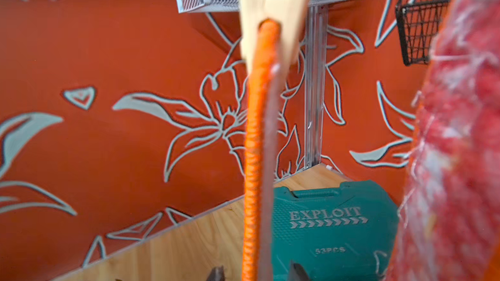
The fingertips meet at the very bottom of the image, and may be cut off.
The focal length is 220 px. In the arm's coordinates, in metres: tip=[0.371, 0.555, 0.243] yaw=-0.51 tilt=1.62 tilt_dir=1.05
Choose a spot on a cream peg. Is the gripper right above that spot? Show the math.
Cream peg: pixel (272, 2)
Where the gripper would land: (257, 276)
Offset right in the picture ≈ 0.012 m
Offset up in the picture ≈ 0.010 m
Picture right, in the arm's axes = (cos(yaw), sin(yaw)) = (cos(-0.51), sin(-0.51)) = (0.873, -0.488)
Picture up, in the arm's axes = (-sin(yaw), cos(yaw)) = (0.488, 0.873)
Move = offset right × picture right + offset up × picture up = 0.012 × (0.873, -0.488) + 0.010 × (0.488, 0.873) = (0.015, 0.003) m
Goal = tip + move = (0.371, 0.555) + (0.015, 0.003) = (0.386, 0.558) m
Length of the move = √(0.015² + 0.003²) = 0.015 m
Lined up (within 0.02 m)? 0.015 < 0.02, so yes
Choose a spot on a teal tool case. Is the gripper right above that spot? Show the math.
Teal tool case: pixel (332, 232)
Where the gripper would land: (257, 276)
Offset right in the picture ≈ 0.100 m
Offset up in the picture ≈ 0.181 m
Picture right, in the arm's axes = (cos(yaw), sin(yaw)) = (cos(-0.51), sin(-0.51)) = (0.873, -0.488)
Picture up, in the arm's axes = (-sin(yaw), cos(yaw)) = (0.488, 0.873)
Move = offset right × picture right + offset up × picture up = 0.100 × (0.873, -0.488) + 0.181 × (0.488, 0.873) = (0.176, 0.109) m
Goal = tip + move = (0.371, 0.555) + (0.176, 0.109) = (0.547, 0.664) m
Length of the move = √(0.176² + 0.109²) = 0.207 m
Lined up (within 0.02 m)? 0.207 ≥ 0.02, so no
